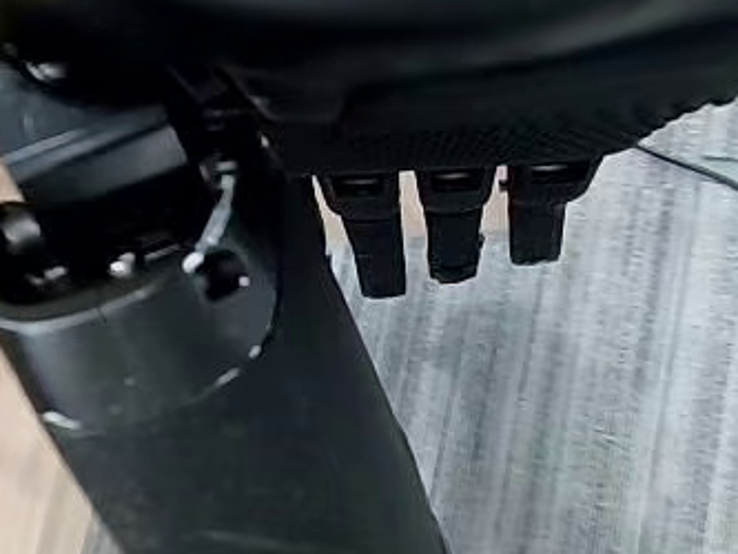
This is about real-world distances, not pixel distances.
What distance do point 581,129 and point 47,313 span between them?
0.194ft

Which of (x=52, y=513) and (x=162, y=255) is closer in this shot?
(x=162, y=255)

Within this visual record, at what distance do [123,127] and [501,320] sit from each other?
0.525m

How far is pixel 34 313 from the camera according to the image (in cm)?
7.2

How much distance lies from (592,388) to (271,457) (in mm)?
504

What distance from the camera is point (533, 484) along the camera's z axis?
1.767ft

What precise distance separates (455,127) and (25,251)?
0.050 m

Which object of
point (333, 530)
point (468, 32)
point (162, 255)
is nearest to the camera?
point (468, 32)

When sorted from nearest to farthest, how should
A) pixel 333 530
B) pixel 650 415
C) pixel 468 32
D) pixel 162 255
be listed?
1. pixel 468 32
2. pixel 162 255
3. pixel 333 530
4. pixel 650 415

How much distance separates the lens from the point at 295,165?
0.255 feet

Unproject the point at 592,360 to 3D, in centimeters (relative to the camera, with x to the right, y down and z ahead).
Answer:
(18.7, 7.0, 54.7)

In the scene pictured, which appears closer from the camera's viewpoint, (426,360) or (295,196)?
(295,196)

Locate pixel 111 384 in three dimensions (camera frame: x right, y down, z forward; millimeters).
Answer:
(-29, 12, 75)

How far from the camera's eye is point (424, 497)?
118 mm

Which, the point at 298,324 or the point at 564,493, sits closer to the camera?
the point at 298,324

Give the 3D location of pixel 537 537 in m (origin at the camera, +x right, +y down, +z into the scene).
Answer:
(0.138, 0.214, 0.529)

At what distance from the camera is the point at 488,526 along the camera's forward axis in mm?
540

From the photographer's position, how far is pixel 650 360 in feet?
1.757

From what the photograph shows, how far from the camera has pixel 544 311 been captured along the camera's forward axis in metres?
0.566

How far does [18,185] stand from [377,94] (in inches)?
1.56

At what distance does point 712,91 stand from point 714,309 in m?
0.530

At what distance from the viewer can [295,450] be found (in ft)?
0.281

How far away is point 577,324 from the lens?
557 millimetres
